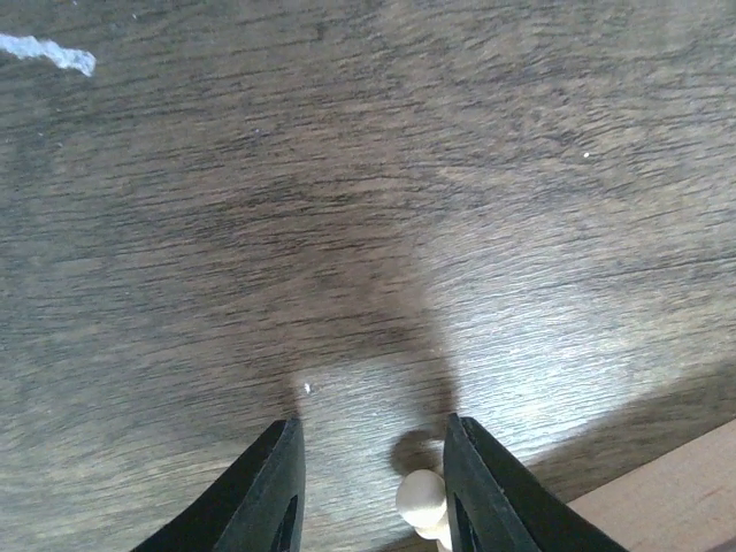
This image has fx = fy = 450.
Please report the left/right offset of the small cream pawn at (420, 495) from the gripper. Use a full sentence.
Answer: Centering the tool tip on the small cream pawn at (420, 495) calls for a sideways translation of 0.9 centimetres to the right.
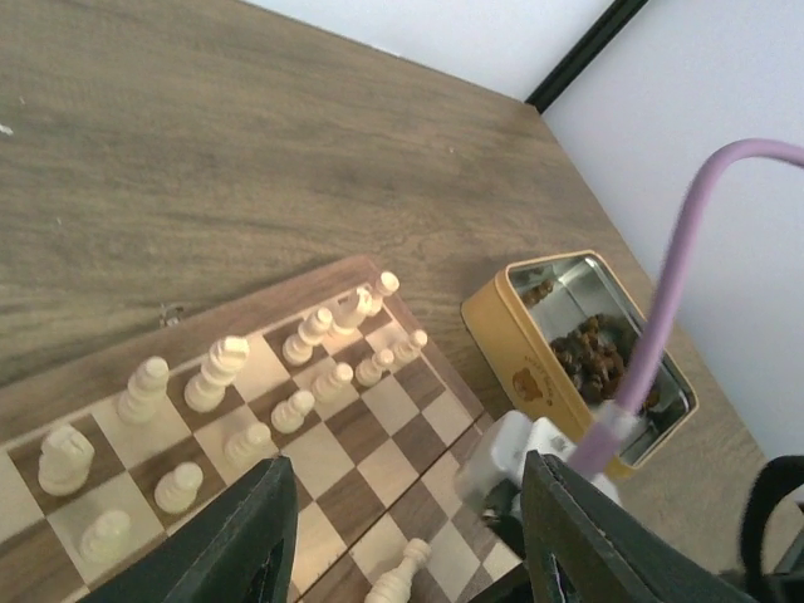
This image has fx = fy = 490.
Please report the left/right offset of the board at (364, 449) from the gripper. Use a full sentence.
Answer: Centering the tool tip on the board at (364, 449) calls for a sideways translation of 2.4 centimetres to the left.
